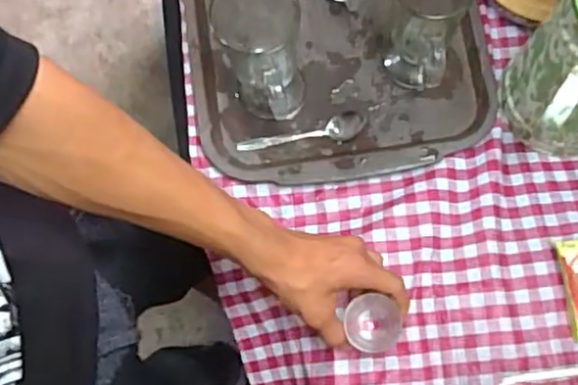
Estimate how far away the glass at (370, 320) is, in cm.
53.6
